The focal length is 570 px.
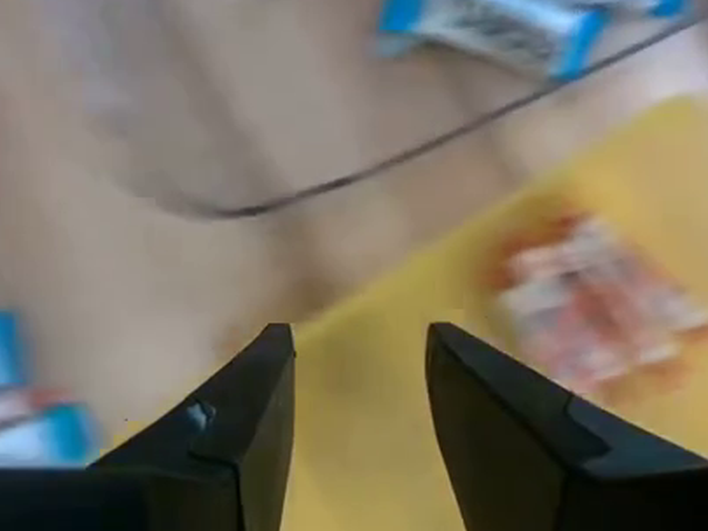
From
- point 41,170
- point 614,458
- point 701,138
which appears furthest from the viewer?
point 701,138

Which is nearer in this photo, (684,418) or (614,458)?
(614,458)

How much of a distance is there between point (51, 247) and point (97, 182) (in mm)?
34

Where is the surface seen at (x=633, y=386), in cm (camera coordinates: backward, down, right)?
(-25.0, 5.2, 11.9)

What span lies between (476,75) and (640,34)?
0.261 feet

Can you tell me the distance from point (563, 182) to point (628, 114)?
0.045 meters

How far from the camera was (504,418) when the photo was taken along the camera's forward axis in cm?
7.8

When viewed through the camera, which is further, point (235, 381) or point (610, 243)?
point (610, 243)

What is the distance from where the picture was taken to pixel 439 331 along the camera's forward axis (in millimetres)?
108

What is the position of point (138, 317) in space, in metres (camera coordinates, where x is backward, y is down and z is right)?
(-0.241, 0.022, -0.093)

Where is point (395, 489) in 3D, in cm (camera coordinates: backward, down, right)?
(-24.3, 9.5, 1.7)

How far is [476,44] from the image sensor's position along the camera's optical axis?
0.251 metres

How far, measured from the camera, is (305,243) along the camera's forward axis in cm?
24.9

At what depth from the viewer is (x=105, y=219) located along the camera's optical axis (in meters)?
0.244

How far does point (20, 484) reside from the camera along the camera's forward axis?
0.034 metres

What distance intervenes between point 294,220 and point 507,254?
0.095 metres

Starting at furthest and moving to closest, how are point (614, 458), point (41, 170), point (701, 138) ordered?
1. point (701, 138)
2. point (41, 170)
3. point (614, 458)

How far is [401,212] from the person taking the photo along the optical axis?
0.253 m

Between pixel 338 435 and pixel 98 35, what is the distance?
20.8cm

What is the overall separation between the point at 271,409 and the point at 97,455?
19.8 centimetres

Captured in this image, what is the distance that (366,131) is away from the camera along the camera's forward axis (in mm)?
255

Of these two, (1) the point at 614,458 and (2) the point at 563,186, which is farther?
(2) the point at 563,186

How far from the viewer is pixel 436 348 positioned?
0.106m
